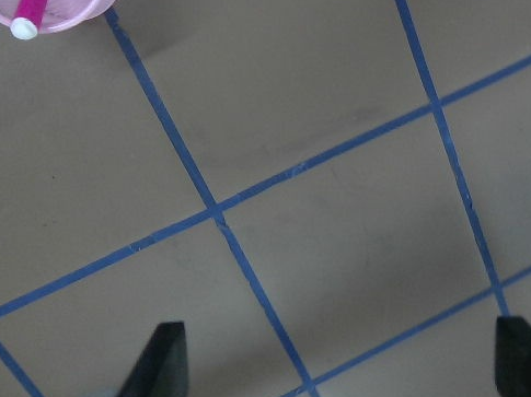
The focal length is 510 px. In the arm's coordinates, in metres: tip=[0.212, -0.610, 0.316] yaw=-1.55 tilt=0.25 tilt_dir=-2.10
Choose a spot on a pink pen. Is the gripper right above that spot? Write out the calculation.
Pink pen: at (29, 15)
Where the gripper would land: (238, 130)
Gap right in the image ≈ -0.133 m
Gap up in the image ≈ 0.103 m
Image right, in the arm's axes = (cos(yaw), sin(yaw)) = (cos(-1.55), sin(-1.55)) = (0.021, -1.000)
Image up, in the arm's axes = (-sin(yaw), cos(yaw)) = (1.000, 0.021)
Move = gap right × image right + gap up × image up = -0.133 × (0.021, -1.000) + 0.103 × (1.000, 0.021) = (0.100, 0.135) m
New position = tip + move = (0.212, -0.610) + (0.100, 0.135) = (0.312, -0.475) m
Distance to move = √(0.100² + 0.135²) = 0.168 m
Lined up (within 0.02 m)? 0.168 ≥ 0.02, so no
